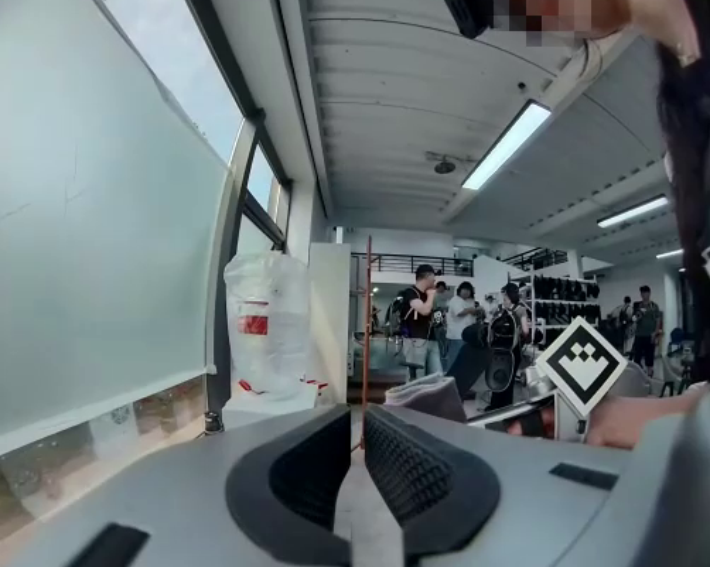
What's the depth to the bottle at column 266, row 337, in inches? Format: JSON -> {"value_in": 23.2}
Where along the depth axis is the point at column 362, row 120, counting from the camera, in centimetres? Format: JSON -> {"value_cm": 171.4}
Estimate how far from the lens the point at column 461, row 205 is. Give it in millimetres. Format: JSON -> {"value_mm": 2759}
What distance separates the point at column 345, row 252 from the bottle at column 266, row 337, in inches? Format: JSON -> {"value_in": 62.1}
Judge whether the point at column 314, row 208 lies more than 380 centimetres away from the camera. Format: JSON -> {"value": false}
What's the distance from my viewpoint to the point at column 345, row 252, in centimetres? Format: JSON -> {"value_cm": 208.8}
